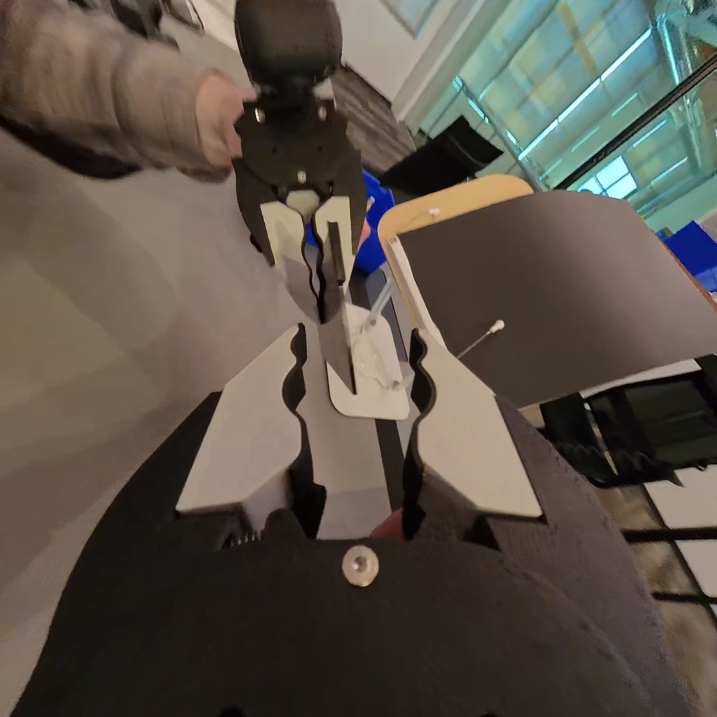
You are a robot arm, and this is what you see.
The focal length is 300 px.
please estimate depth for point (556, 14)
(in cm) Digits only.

389.2

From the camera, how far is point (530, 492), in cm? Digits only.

6.5

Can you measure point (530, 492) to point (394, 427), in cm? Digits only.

45.0

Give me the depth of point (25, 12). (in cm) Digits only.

22.4

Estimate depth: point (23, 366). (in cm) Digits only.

26.8

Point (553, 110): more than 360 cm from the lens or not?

yes

